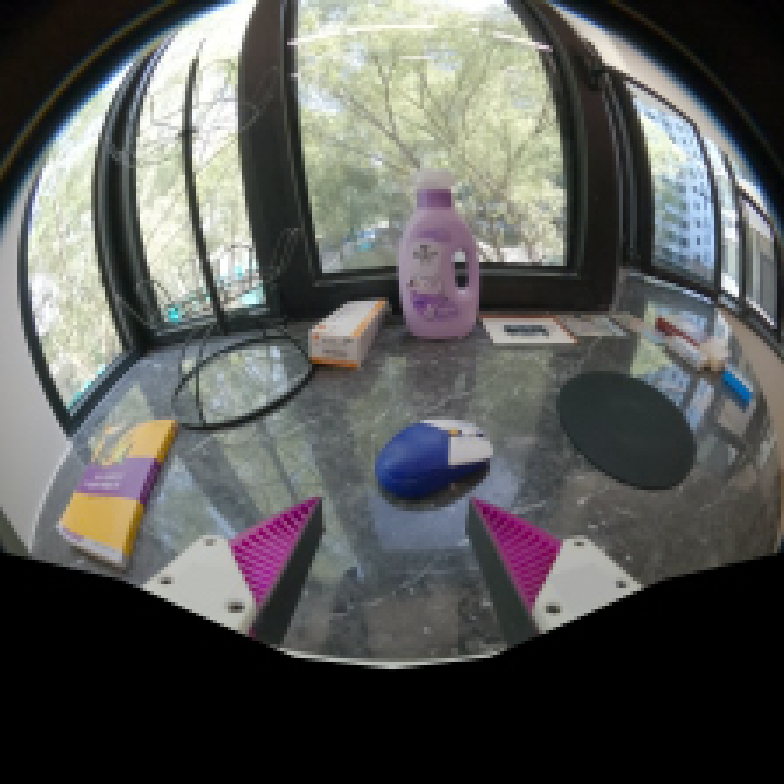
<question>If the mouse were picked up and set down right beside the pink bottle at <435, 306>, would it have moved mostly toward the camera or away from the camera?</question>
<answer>away from the camera</answer>
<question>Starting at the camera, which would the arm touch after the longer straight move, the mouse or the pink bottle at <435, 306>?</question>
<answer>the pink bottle</answer>
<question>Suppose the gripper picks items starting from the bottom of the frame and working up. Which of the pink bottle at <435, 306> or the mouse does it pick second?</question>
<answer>the pink bottle</answer>
